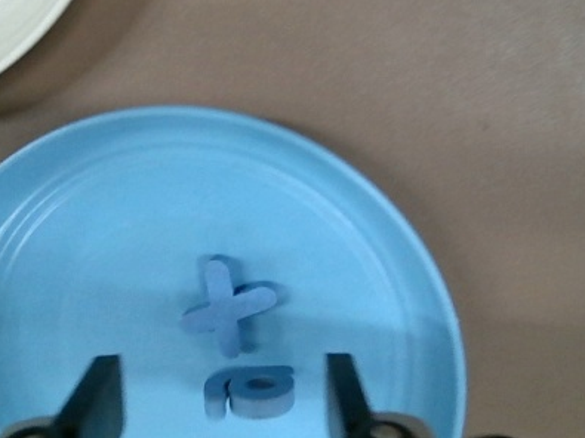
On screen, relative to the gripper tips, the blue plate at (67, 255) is higher.
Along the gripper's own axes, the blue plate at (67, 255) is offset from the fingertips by 0.062 metres left, 0.020 metres up and 0.056 metres forward.
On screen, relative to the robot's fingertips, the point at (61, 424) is lower.
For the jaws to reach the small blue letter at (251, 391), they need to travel 0.008 metres right, 0.026 metres down and 0.041 metres forward.
